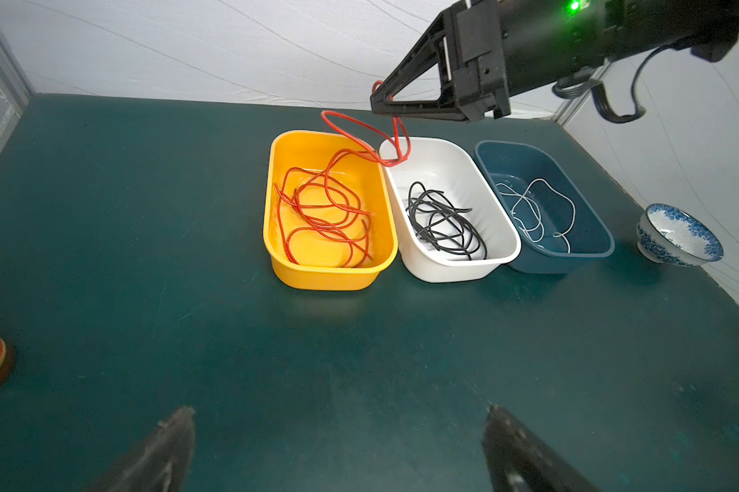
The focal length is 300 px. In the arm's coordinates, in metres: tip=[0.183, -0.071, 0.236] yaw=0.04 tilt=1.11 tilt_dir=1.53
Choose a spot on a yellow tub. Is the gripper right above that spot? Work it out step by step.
Yellow tub: at (331, 276)
Going straight down, the gripper lands at: (292, 472)
Gap right in the image ~ 0.029 m
Gap up in the image ~ 0.173 m
Image right, in the arm's axes = (cos(yaw), sin(yaw)) = (cos(0.04), sin(0.04)) = (0.999, 0.040)
Image up, in the arm's axes = (-sin(yaw), cos(yaw)) = (-0.040, 0.999)
Move = gap right * image right + gap up * image up = 0.029 * (0.999, 0.040) + 0.173 * (-0.040, 0.999) = (0.022, 0.174) m
New position = tip + move = (0.183, -0.071) + (0.022, 0.174) = (0.205, 0.103) m
Length of the move = sqrt(0.022**2 + 0.174**2) = 0.175 m
Lined up (within 0.02 m)? 0.175 >= 0.02, so no
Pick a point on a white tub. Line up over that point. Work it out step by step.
White tub: at (451, 271)
Going straight down, the gripper lands at: (292, 472)
Gap right in the image ~ 0.188 m
Gap up in the image ~ 0.201 m
Image right, in the arm's axes = (cos(yaw), sin(yaw)) = (cos(0.04), sin(0.04)) = (0.999, 0.040)
Image up, in the arm's axes = (-sin(yaw), cos(yaw)) = (-0.040, 0.999)
Move = gap right * image right + gap up * image up = 0.188 * (0.999, 0.040) + 0.201 * (-0.040, 0.999) = (0.180, 0.208) m
New position = tip + move = (0.183, -0.071) + (0.180, 0.208) = (0.363, 0.137) m
Length of the move = sqrt(0.180**2 + 0.208**2) = 0.275 m
Lined up before moving (within 0.02 m)? 0.275 >= 0.02, so no
